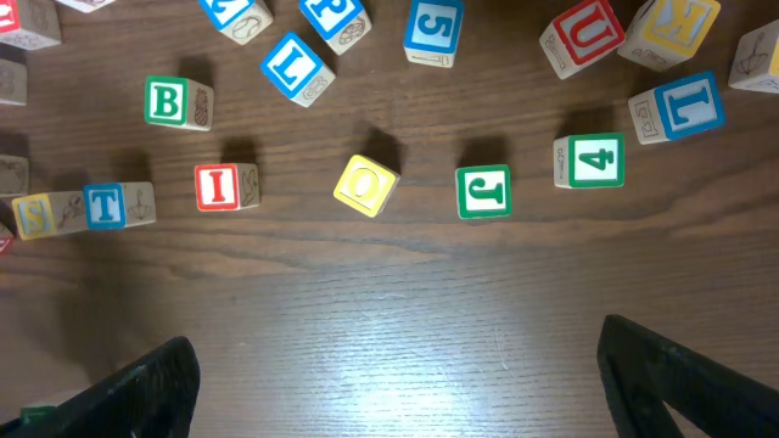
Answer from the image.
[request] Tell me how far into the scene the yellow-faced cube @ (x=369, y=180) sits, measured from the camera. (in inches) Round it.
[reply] approximately 9 in
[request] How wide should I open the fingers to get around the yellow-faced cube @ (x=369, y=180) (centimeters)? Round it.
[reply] approximately 3 cm
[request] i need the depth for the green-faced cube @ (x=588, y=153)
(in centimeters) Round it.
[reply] approximately 22 cm
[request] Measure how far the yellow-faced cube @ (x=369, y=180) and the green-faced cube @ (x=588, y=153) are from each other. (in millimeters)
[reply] approximately 126 mm
